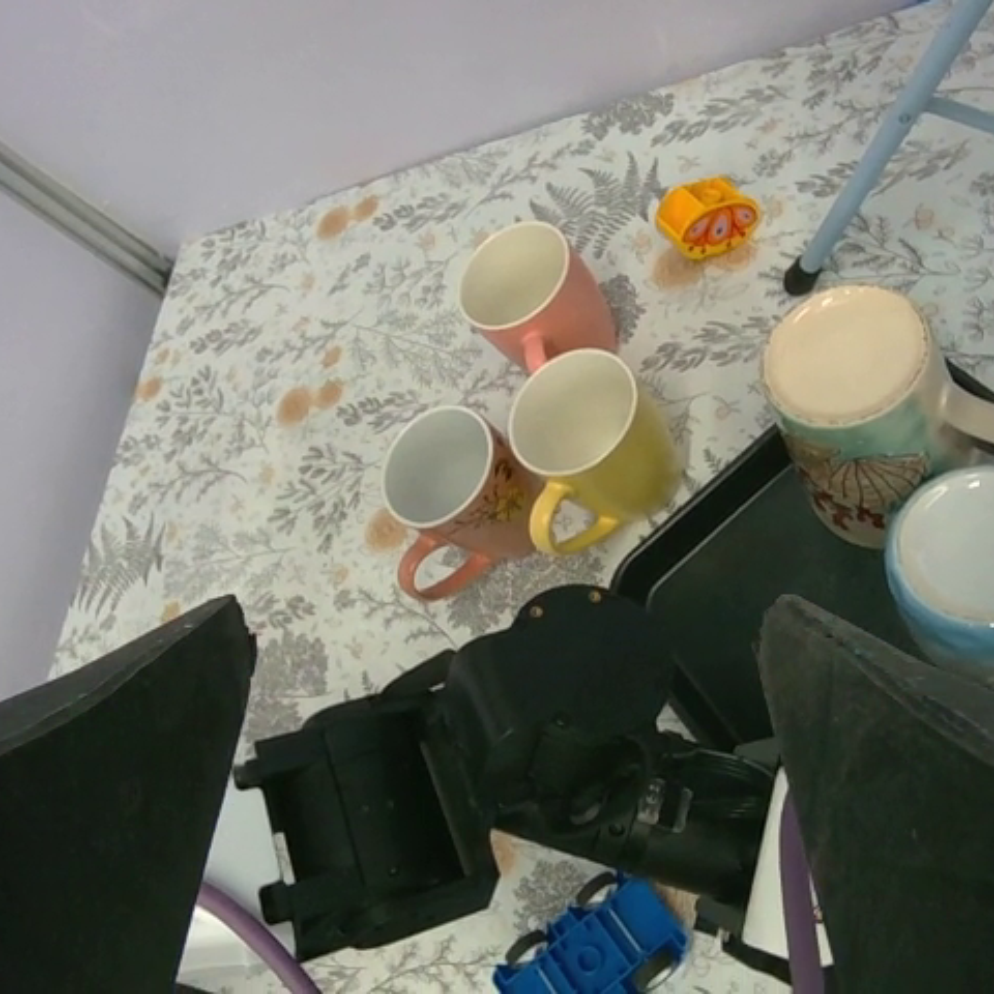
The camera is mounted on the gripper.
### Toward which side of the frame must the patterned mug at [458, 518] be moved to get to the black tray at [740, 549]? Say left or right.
right

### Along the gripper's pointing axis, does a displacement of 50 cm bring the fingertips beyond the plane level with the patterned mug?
yes

